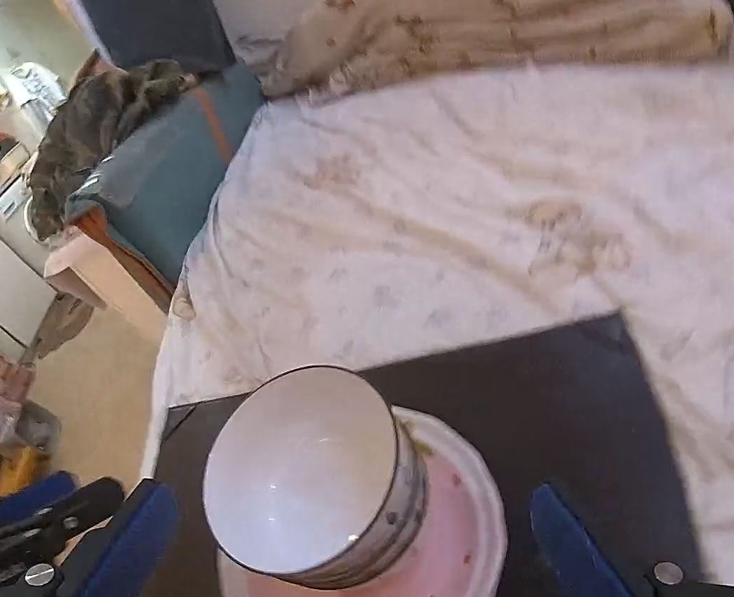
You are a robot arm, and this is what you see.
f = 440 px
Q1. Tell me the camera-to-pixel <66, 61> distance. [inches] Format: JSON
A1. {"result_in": 94.8}

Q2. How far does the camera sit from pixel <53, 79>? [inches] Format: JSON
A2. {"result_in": 90.4}

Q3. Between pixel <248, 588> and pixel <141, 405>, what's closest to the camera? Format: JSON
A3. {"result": "pixel <248, 588>"}

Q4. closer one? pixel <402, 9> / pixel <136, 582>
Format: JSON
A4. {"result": "pixel <136, 582>"}

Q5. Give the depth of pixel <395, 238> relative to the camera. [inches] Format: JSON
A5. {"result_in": 20.4}

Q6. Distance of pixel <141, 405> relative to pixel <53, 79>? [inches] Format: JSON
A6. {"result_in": 109.4}

